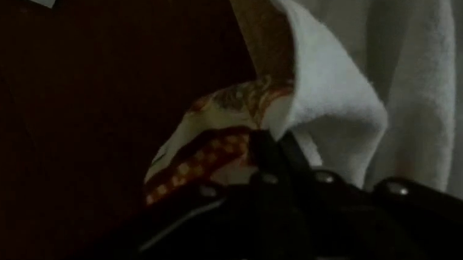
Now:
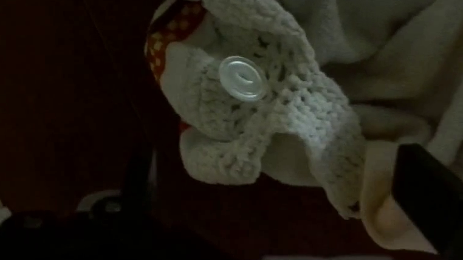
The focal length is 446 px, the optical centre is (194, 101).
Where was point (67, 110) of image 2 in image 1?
[16, 248]
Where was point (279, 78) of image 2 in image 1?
moved
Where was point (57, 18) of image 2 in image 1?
[7, 155]
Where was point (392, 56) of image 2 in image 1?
hidden
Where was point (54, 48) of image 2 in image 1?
[4, 185]
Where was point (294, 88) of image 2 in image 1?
moved
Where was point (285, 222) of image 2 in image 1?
out of view
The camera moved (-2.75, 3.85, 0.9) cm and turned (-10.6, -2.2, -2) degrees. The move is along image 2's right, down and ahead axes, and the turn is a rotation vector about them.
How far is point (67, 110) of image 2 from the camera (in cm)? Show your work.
Same point in image 1: (16, 248)
Lens distortion: small
Corrected for the turn = (16, 248) rotated by (10.6, 2.2, 2) degrees = (39, 154)
Shift in y = 154 - 110 = 44 px
Pixels from centre = 154 - 101 = 53 px
Depth = (focal length * move down - pixels from centre * move ahead) / shift = (446 * 3.85 - 53 * 0.9) / 44 = (1717.1 - 47.7) / 44 = 1669.4 / 44 = 37.9 cm
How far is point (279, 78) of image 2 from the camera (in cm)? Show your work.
Same point in image 1: it moved, so can't triangulate
Depth: about 27.1 cm
